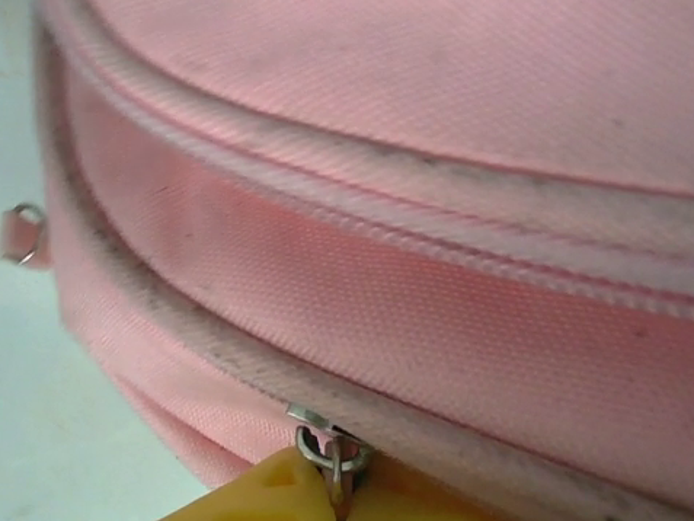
The depth at the point at (x=421, y=508) is 7.1 centimetres.
Of the pair the point at (x=406, y=162) and the point at (x=53, y=416), the one farther out is the point at (x=53, y=416).
From the look of it, the point at (x=335, y=320) is 8.1 centimetres from the camera.
From the viewpoint of this photo, the point at (x=402, y=315) is 7.8 centimetres away.
Between the point at (x=83, y=492) and the point at (x=432, y=454), the more distant from the lens is the point at (x=83, y=492).
